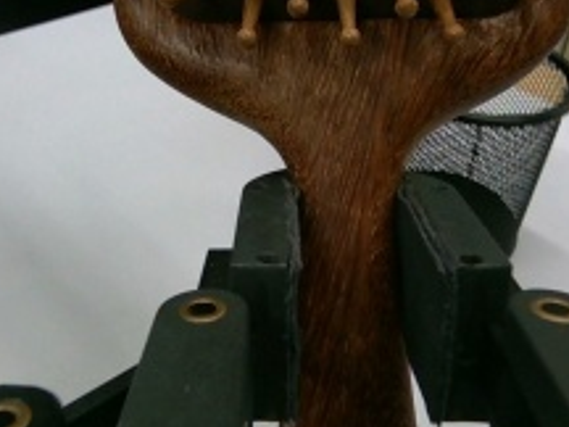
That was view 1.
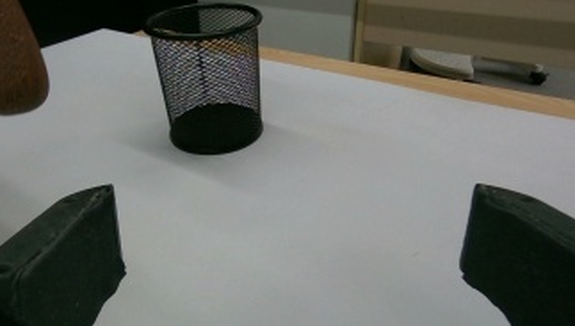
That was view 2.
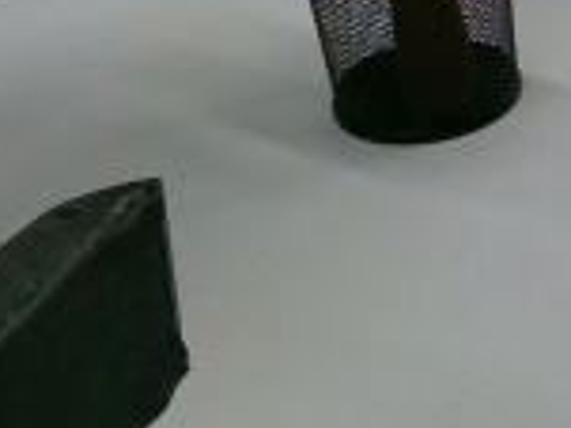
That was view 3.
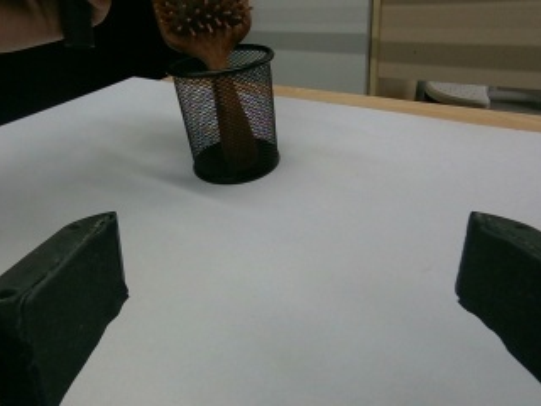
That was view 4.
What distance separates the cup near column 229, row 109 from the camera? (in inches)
11.3
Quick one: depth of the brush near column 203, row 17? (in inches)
12.0
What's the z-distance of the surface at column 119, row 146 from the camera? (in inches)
16.4
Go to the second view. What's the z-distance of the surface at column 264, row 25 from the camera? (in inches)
65.5
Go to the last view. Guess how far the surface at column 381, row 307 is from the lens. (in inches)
8.0
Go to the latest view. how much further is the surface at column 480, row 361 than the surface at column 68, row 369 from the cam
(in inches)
4.1
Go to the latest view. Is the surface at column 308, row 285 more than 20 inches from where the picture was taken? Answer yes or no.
no
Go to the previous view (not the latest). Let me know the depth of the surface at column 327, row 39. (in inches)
12.8
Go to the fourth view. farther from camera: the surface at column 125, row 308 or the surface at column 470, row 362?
surface at column 125, row 308
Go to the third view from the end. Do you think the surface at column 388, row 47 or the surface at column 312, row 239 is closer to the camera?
surface at column 312, row 239
